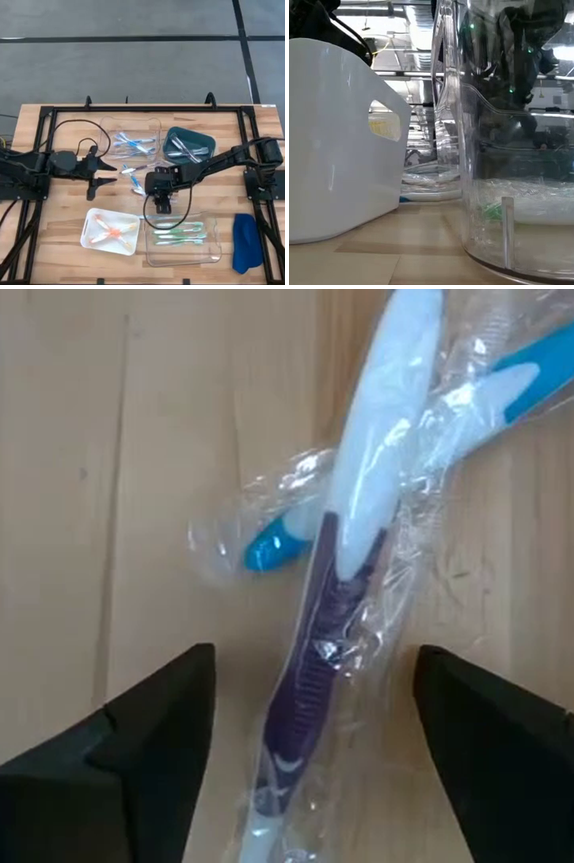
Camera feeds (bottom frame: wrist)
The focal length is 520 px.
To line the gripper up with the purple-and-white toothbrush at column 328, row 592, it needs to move 0.1 cm right.
